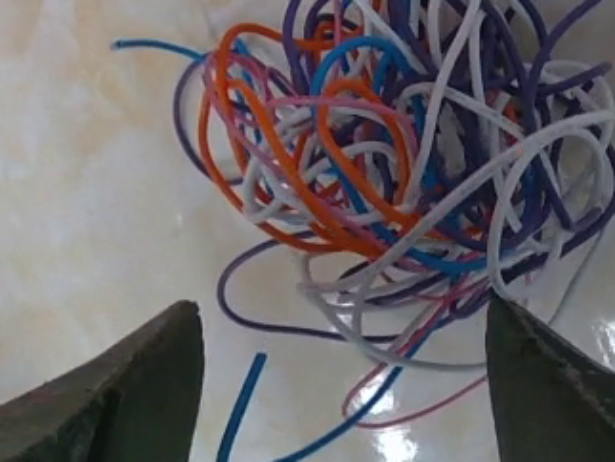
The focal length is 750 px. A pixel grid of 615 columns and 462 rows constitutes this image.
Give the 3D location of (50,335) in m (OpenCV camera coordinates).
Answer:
(-0.088, 0.036, 0.265)

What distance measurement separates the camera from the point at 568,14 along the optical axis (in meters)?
0.16

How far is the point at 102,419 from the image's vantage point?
0.09 metres

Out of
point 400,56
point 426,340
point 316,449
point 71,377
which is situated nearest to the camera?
point 71,377

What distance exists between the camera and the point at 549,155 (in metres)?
0.15

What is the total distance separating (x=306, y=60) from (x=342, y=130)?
0.02 m

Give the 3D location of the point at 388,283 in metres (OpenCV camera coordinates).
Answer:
(0.020, 0.013, 0.182)

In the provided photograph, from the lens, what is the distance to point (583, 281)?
17.2 cm

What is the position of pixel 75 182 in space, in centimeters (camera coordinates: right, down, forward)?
(-7.3, -1.5, 24.1)

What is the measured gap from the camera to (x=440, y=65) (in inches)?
5.60

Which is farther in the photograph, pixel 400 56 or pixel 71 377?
pixel 400 56

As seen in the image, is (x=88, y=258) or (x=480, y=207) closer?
(x=480, y=207)

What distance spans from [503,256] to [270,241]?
0.250 feet

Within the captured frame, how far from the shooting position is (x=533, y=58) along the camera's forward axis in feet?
0.53

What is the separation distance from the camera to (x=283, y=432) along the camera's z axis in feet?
0.75

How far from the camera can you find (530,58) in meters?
0.16

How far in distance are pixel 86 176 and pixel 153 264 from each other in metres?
0.04

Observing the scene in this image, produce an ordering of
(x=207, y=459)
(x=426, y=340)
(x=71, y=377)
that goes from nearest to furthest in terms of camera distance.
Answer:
(x=71, y=377), (x=426, y=340), (x=207, y=459)

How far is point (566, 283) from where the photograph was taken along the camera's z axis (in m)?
0.17

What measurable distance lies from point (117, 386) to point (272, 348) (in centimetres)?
12.4

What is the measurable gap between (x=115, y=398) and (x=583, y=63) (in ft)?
0.40

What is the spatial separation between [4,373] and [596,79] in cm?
23.0

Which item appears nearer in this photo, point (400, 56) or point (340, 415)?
point (400, 56)
